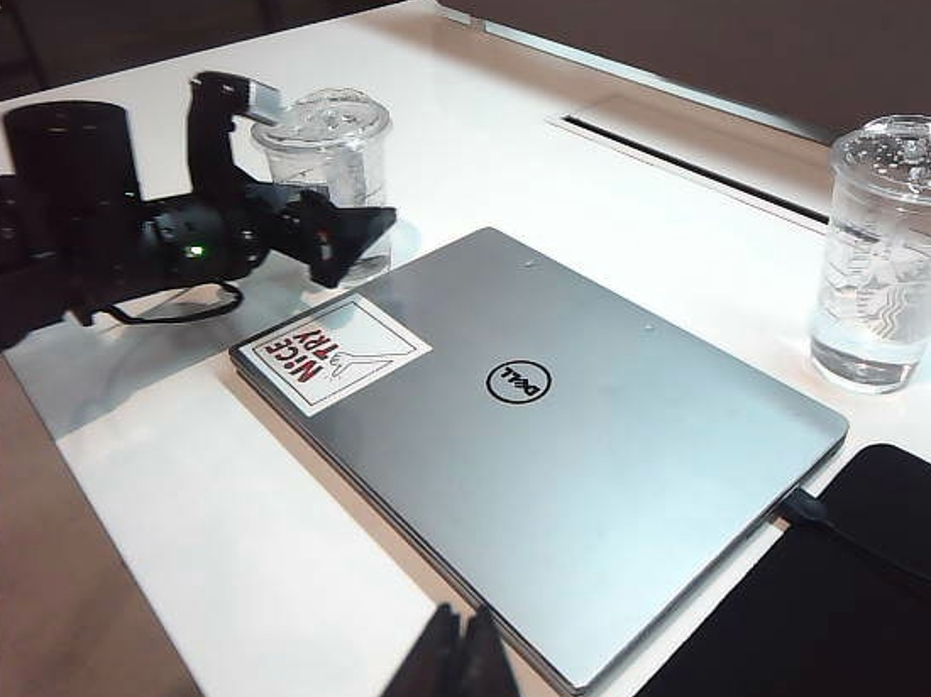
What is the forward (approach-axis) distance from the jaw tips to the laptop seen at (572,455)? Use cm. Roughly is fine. 27 cm.
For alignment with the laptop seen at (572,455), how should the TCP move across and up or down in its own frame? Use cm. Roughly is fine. Shift 2 cm to the right and 20 cm down.
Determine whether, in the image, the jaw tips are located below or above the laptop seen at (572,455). In the image, the jaw tips are below the laptop seen at (572,455).
